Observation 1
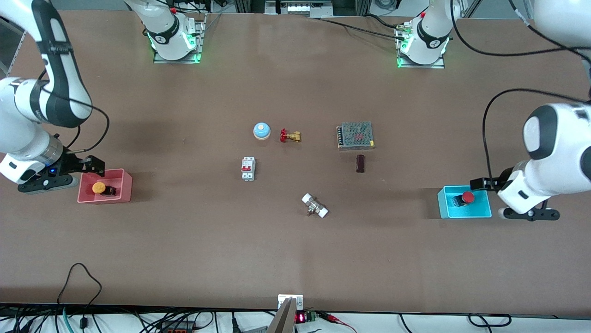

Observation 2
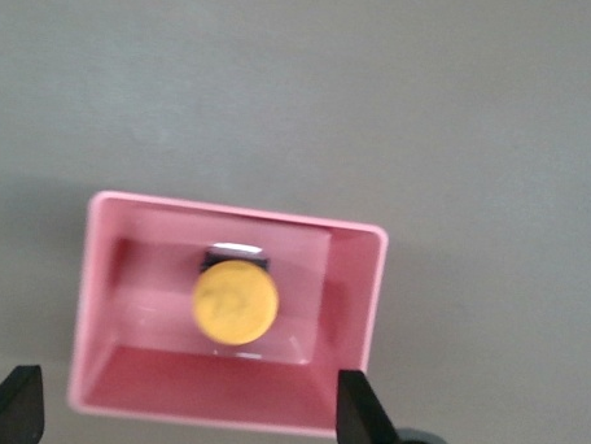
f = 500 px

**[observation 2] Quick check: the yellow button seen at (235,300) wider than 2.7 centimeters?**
Yes

